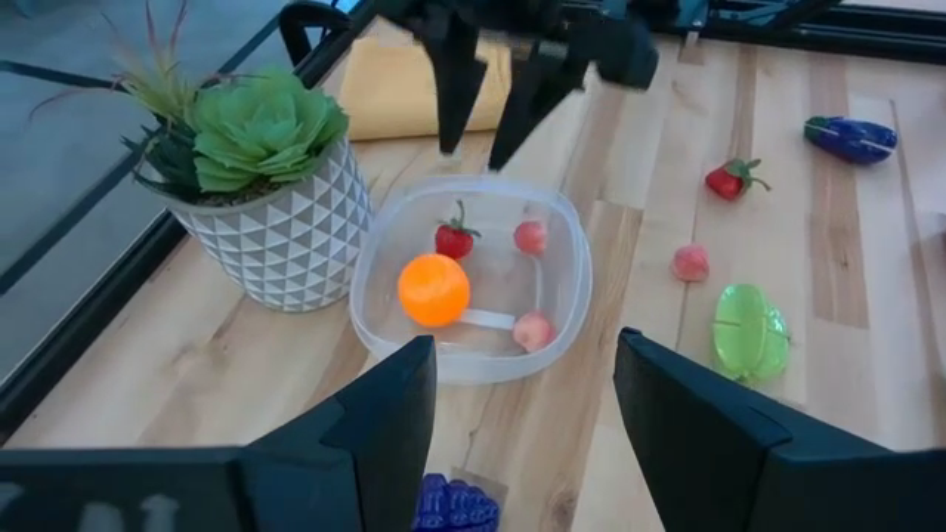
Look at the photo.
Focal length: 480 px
[request] If a robot asked for the rightmost of the tupperware at x=521, y=282 and the potted plant at x=254, y=176 picked the tupperware at x=521, y=282, did it make a mistake?
[reply] No.
[request] If the potted plant at x=254, y=176 is towed to the left on screen, is it being pulled toward the tupperware at x=521, y=282?
[reply] No.
